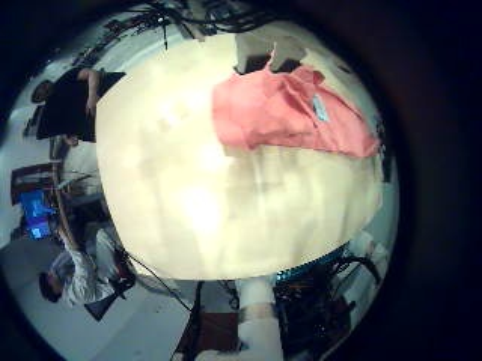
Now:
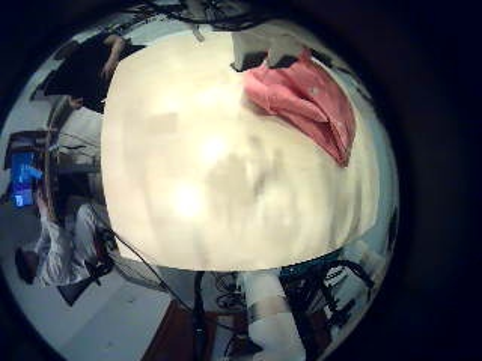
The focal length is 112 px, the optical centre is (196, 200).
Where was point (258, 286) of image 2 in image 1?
[247, 293]
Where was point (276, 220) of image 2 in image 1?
[253, 236]
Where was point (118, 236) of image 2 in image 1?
[132, 258]
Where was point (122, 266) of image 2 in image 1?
[145, 279]
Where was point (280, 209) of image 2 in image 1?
[255, 227]
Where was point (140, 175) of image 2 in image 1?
[138, 212]
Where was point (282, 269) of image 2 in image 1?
[281, 273]
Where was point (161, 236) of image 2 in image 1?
[163, 256]
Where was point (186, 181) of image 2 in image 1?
[170, 214]
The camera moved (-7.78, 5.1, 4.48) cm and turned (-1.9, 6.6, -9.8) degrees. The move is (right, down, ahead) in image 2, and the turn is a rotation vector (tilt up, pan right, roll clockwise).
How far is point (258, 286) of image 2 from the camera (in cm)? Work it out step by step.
Same point in image 1: (247, 293)
Lens distortion: too large to triangulate
Depth ≈ 19.7 cm
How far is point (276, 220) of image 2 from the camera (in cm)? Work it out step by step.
Same point in image 1: (253, 236)
Lens distortion: too large to triangulate
Depth ≈ 19.7 cm
